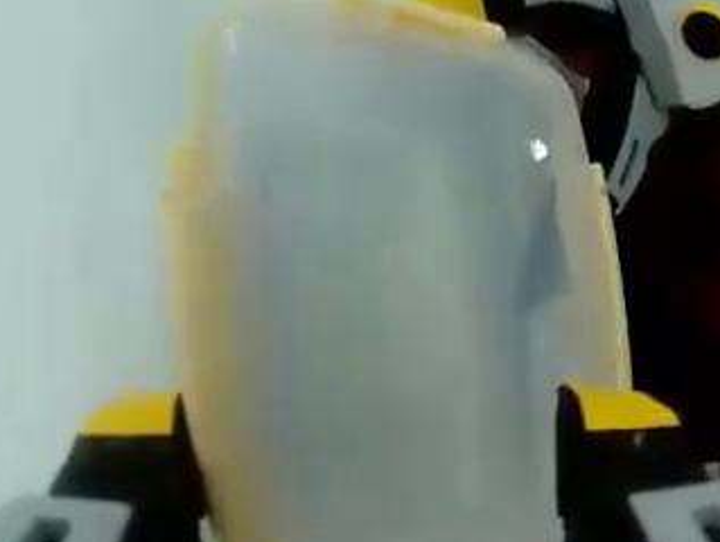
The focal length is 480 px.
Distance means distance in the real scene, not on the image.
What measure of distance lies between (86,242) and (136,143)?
1.62 inches

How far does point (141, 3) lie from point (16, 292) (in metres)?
0.123

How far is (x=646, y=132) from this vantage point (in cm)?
19.0

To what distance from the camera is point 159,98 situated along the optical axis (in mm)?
161

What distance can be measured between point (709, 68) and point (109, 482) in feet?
0.767

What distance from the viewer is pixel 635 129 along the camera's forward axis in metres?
0.187

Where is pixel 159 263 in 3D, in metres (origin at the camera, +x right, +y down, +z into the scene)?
(-0.071, -0.001, 0.158)

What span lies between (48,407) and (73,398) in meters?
0.010

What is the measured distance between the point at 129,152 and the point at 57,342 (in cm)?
7.3

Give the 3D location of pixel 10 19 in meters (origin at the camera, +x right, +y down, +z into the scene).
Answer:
(-0.140, -0.088, 0.128)

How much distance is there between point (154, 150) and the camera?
160 millimetres

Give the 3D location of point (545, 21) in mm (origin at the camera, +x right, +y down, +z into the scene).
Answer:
(79, -102, 169)

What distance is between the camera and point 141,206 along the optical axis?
156 mm

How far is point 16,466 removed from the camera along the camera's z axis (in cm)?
12.4

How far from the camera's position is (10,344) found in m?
0.129

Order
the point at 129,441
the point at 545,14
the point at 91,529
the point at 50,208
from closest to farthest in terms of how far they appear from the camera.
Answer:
the point at 91,529
the point at 129,441
the point at 50,208
the point at 545,14

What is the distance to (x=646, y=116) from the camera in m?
0.186

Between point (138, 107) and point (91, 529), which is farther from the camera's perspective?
point (138, 107)

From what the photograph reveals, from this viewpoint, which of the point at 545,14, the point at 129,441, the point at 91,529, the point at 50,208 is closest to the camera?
the point at 91,529

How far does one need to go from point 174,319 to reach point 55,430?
0.062 m

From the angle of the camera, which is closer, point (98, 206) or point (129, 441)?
point (129, 441)

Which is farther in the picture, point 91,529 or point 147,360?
point 147,360

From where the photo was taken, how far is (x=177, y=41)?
0.542 feet
